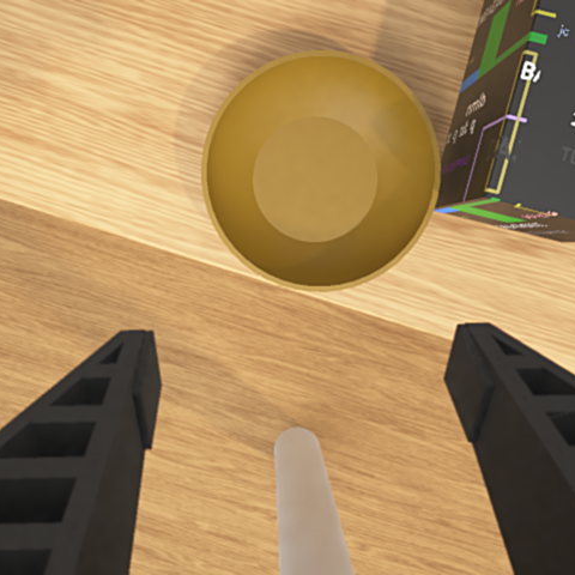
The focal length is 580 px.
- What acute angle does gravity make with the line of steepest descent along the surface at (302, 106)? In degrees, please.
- 49 deg
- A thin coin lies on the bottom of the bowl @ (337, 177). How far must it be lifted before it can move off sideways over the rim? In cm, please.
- 3.4 cm
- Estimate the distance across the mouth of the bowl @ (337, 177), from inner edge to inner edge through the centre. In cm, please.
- 12.8 cm
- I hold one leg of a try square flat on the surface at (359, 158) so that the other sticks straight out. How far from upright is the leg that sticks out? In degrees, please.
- 0 deg
